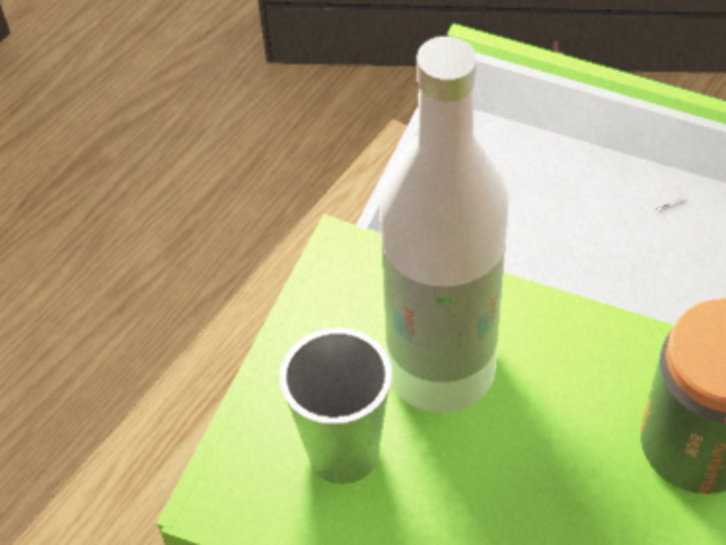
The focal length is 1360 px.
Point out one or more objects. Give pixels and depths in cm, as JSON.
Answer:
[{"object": "cup", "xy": [337, 390], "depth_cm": 89.1}, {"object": "bottle", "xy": [442, 244], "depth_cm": 77.2}, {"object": "jar", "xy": [715, 396], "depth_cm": 78.6}]

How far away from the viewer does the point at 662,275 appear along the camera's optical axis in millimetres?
1091

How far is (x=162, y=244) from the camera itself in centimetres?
229.2

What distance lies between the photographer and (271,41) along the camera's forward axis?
2.463 metres

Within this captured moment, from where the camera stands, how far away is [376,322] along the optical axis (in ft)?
3.182

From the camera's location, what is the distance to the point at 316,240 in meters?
1.013

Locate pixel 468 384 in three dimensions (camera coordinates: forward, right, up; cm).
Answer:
(90.2, 7.0, -7.4)

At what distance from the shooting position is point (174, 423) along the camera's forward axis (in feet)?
4.454

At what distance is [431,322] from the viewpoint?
83.6 centimetres

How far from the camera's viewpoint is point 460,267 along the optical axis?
789mm

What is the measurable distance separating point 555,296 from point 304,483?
227mm

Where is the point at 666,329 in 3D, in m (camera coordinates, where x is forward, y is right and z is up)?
(0.956, 0.216, -0.041)
